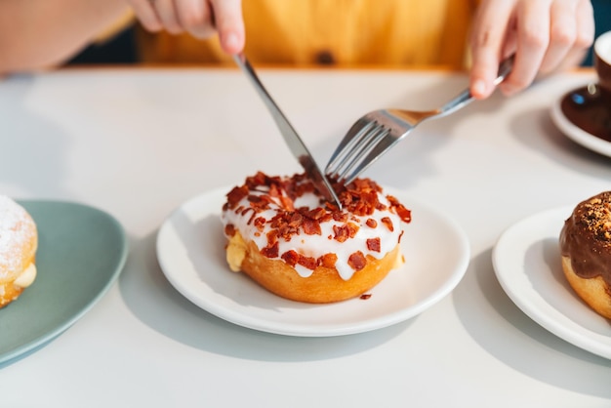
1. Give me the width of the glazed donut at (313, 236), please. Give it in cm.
8.7
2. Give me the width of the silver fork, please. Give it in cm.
2.1
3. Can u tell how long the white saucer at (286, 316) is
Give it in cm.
15.1
